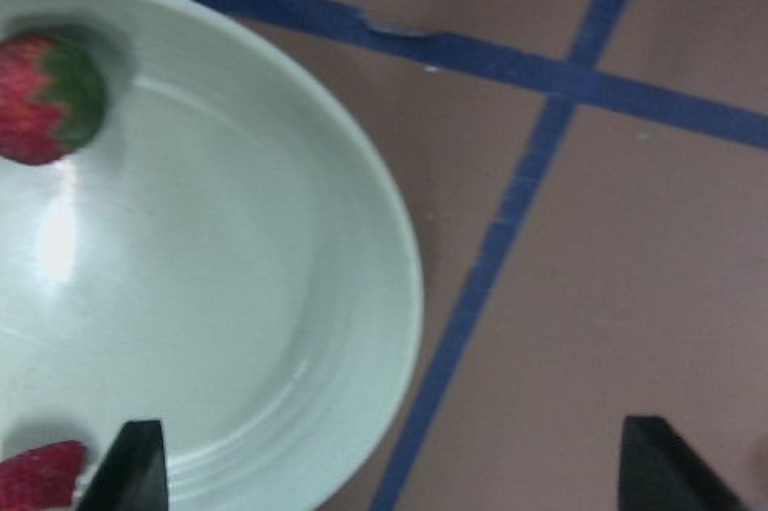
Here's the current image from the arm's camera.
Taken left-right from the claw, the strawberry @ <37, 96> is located 82 mm to the left.
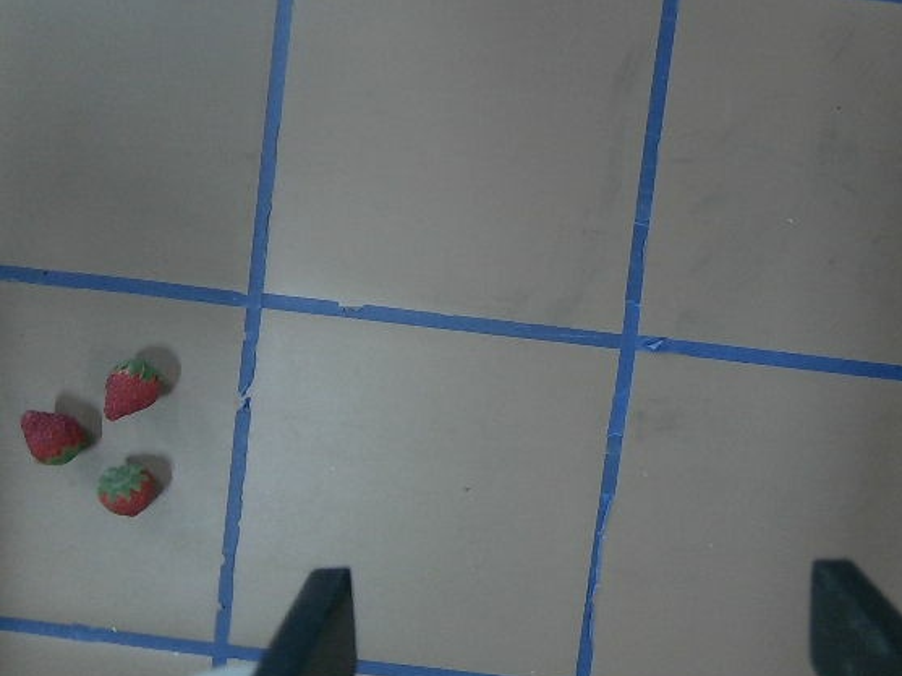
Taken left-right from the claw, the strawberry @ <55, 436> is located 304 mm to the left.
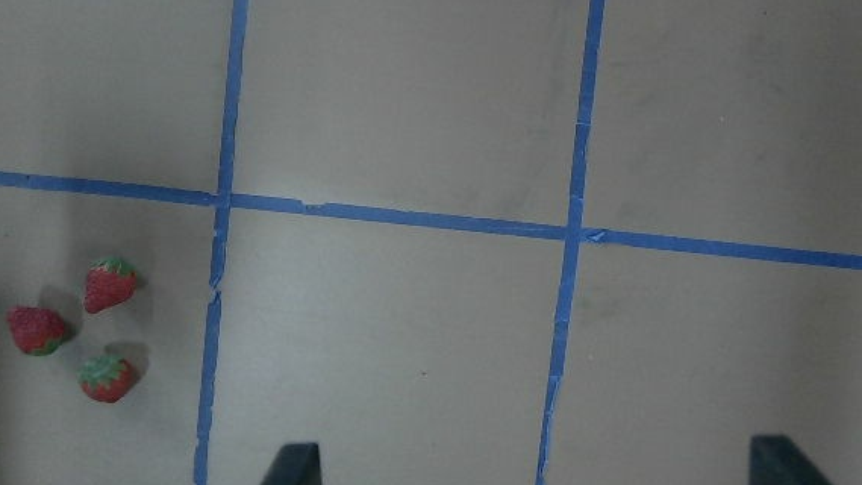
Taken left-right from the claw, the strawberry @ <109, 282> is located 257 mm to the left.
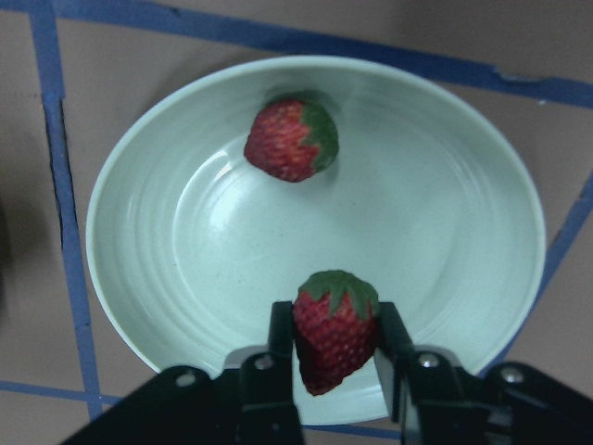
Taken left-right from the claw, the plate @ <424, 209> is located 42 mm to the right.
